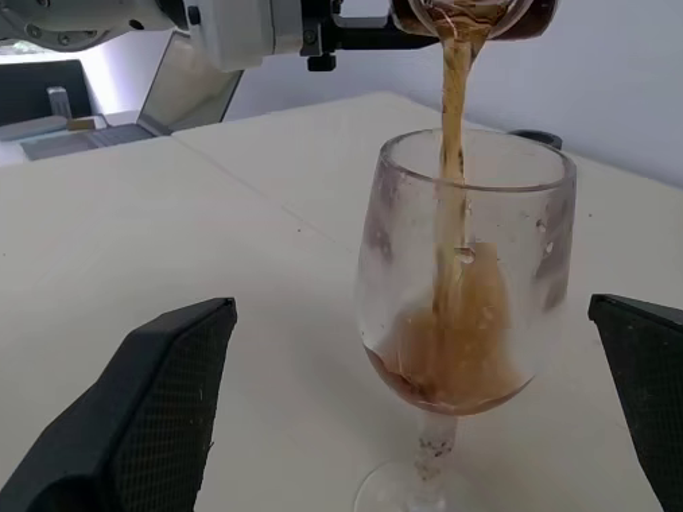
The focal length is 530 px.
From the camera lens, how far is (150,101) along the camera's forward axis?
1.16m

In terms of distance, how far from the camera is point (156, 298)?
39.3 centimetres

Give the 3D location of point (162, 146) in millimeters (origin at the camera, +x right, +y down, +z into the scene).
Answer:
(-230, -141, 695)

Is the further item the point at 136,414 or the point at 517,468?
the point at 517,468

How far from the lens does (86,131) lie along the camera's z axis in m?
1.03

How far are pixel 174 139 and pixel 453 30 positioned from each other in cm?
60.8

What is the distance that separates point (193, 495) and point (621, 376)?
7.4cm

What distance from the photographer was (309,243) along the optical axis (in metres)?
0.46

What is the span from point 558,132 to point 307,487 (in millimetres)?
582

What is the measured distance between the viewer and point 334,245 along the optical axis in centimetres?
45.7

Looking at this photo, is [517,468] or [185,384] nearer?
[185,384]

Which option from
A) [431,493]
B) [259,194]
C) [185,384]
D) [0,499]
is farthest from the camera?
[259,194]

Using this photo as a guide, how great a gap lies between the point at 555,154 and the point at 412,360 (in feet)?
0.28

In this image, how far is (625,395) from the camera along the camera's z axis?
90 mm

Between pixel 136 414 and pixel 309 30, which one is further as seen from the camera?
pixel 309 30

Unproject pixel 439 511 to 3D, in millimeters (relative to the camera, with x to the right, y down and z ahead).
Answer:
(46, 118, 243)

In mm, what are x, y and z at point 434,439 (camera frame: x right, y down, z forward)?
(40, 79, 225)

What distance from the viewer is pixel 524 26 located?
0.576 ft

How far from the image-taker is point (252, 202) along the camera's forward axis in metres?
0.54

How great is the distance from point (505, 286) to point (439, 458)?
0.11 metres

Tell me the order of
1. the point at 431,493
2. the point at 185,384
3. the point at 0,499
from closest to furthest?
the point at 0,499 → the point at 185,384 → the point at 431,493

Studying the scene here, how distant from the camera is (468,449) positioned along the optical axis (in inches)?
10.69

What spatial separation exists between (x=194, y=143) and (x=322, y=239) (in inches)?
12.48
